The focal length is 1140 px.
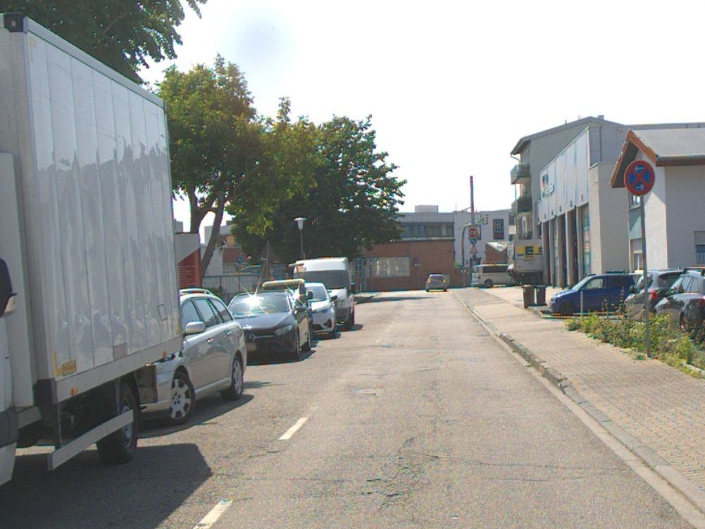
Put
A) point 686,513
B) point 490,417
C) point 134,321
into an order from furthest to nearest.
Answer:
point 490,417 → point 134,321 → point 686,513

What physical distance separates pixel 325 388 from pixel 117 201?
24.0 feet

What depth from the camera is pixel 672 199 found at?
41561 millimetres

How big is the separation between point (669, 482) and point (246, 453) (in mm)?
3967

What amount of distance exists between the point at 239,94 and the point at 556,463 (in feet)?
123

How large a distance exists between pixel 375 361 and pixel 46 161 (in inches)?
558

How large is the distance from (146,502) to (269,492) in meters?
0.89

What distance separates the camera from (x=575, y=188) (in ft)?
221

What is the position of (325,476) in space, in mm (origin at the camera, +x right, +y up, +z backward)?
(-218, -1625, -9198)

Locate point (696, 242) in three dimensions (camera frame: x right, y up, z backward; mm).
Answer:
(15200, 929, -49101)

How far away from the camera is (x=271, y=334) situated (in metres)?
23.8

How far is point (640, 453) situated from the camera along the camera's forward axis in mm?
9973

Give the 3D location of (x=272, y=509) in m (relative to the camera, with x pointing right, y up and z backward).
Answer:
(-0.55, -1.63, -7.98)

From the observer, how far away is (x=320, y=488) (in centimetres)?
865

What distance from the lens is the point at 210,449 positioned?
11036 mm

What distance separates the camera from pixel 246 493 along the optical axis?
8.76 meters

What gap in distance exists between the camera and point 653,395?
45.6ft

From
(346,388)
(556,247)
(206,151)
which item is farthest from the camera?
(556,247)

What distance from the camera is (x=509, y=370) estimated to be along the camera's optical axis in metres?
18.9

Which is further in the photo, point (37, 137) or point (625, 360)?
point (625, 360)

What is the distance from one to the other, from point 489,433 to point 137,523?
457cm

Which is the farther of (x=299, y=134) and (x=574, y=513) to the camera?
(x=299, y=134)

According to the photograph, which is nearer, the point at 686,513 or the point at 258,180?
the point at 686,513
